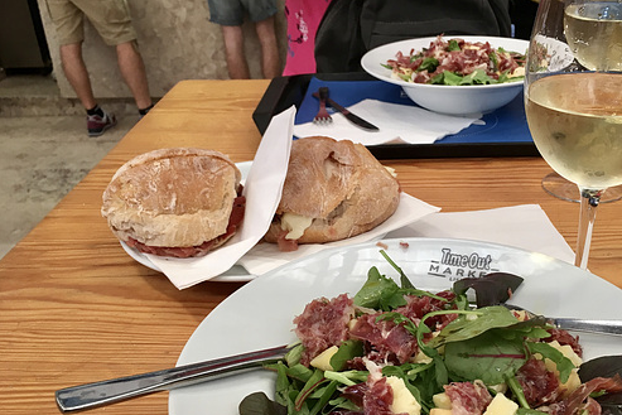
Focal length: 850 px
Okay, the white plate located at (454,93) versus the spot at pixel (184,386): which one's closer to the camera?
The spot at pixel (184,386).
Please report the distance between the lens and the spot at pixel (593,139). Give it in cm.
Roughly 53.7 cm.
What's the depth to the spot at pixel (207,231) in cm?
Roughly 62.9 cm.
Estimate how far from the lens the spot at pixel (568,327) is. Give it in cm.
Roughly 51.6 cm.
Work out how far the white plate located at (454,93) is from the spot at pixel (593,139). Give it in cm.
Roughly 32.8 cm.
how far is it the spot at pixel (568,327) to the spot at pixel (207,231)
Give it in cm.
Roughly 27.6 cm.
